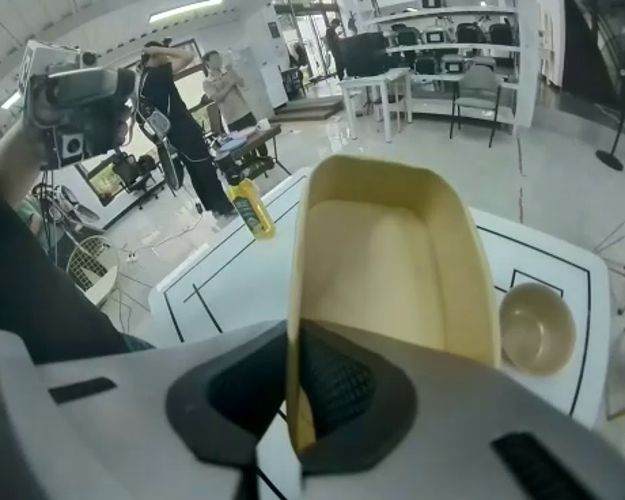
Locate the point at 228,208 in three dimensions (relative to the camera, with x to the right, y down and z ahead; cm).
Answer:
(-84.9, -40.9, 194.3)

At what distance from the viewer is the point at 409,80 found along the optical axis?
198.2 cm

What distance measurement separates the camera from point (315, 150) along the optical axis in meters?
2.57

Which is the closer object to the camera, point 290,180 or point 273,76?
point 290,180

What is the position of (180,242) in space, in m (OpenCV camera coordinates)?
(-1.495, -0.049, 2.059)

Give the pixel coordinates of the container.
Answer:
[400,249]

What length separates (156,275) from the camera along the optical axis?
1.79 metres

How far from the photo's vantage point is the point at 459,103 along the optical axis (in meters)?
1.60

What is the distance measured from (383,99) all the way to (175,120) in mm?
2090

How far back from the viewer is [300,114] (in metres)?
3.64

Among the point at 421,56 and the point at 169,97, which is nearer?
the point at 169,97

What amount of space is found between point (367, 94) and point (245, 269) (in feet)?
12.86

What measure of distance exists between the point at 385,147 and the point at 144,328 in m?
3.11

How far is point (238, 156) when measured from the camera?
1473 mm

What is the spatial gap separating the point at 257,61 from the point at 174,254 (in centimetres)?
481.7

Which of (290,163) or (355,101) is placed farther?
(355,101)

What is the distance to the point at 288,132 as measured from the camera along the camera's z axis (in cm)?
335.9

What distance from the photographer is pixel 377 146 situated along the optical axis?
2.22m
